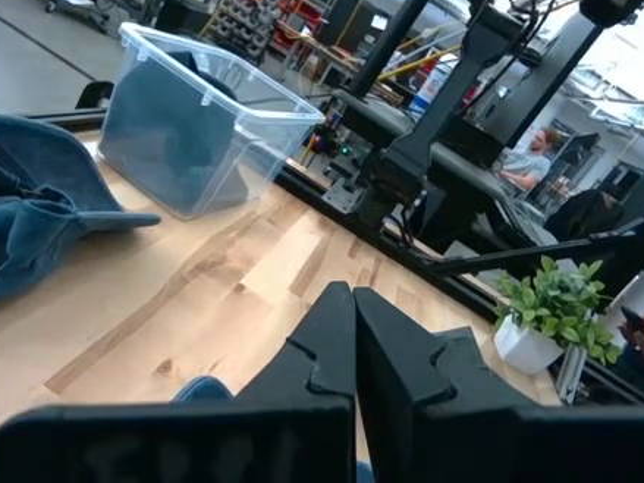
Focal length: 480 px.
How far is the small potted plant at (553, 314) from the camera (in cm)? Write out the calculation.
Actual size: about 12.6 cm
Edge pixels: (546, 257), (559, 356)
Size in the image = sqrt((559 - 546)^2 + (356 - 257)^2) = 100 px
Distance from the camera = focal length * actual size / size in the image = 480 * 12.6 / 100 = 60.5 cm
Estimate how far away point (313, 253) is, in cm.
55.6
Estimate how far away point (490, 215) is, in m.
0.953
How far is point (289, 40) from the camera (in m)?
3.697
